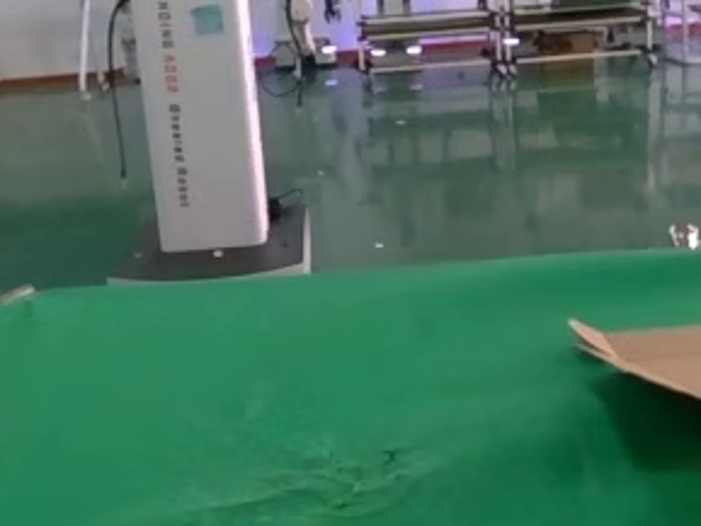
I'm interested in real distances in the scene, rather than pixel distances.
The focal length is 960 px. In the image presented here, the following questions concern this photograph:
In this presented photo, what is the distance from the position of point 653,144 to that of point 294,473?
12.941 feet

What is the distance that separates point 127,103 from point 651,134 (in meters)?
3.195

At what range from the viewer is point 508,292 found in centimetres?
81.2

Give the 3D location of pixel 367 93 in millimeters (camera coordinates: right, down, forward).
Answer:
(97, -1003, 5577)

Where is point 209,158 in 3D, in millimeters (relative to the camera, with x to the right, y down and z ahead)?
(-416, -310, 2791)

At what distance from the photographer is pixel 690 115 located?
4609mm

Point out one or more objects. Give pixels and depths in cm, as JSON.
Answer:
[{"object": "white tower", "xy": [190, 64], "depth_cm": 269.3}]

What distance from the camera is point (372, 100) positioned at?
5391 mm

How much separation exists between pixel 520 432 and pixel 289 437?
0.478ft

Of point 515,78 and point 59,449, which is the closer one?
point 59,449

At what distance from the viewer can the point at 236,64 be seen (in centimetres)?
270.1

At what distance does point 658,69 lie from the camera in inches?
217.51

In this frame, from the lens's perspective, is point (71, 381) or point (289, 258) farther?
point (289, 258)

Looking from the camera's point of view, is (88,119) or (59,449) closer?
(59,449)

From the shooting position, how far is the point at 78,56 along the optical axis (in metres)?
6.643

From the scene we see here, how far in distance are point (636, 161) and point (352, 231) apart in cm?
134.5

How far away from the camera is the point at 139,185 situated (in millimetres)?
4416

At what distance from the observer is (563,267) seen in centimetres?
85.7
